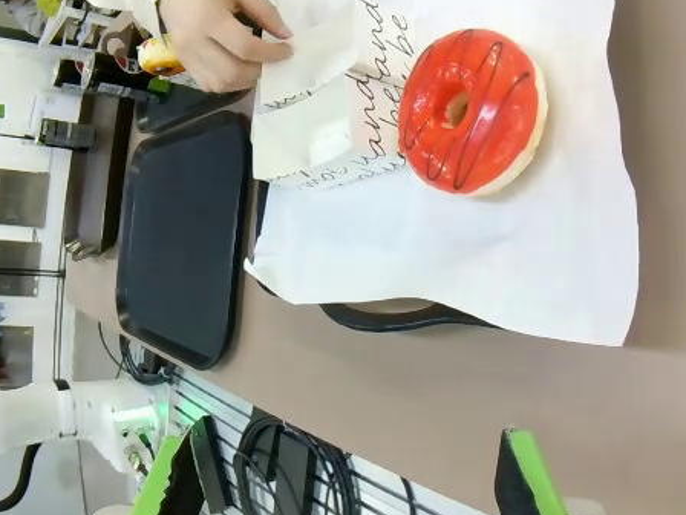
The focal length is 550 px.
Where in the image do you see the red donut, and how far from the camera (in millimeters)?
(472, 111), 278 millimeters

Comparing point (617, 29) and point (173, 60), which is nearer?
point (617, 29)

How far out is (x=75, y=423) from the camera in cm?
92.5

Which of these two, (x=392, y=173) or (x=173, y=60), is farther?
(x=173, y=60)

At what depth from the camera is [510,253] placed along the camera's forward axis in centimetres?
28.5

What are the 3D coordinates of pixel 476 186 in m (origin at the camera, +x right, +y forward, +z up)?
(0.071, 0.286, 0.038)

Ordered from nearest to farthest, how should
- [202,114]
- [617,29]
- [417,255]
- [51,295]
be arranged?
1. [617,29]
2. [417,255]
3. [202,114]
4. [51,295]

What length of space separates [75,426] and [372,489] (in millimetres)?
649

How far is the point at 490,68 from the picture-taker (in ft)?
0.874

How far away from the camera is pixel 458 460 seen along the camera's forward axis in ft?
1.044

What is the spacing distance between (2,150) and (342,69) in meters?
4.049

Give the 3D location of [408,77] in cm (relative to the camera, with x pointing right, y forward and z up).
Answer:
(3.8, 31.2, 10.6)

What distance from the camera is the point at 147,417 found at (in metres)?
0.964

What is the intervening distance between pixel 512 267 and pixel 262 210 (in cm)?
26.4

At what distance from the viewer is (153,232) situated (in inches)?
27.06

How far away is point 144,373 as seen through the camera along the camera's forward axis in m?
0.987

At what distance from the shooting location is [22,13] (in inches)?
113.40

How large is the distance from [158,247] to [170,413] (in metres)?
0.417
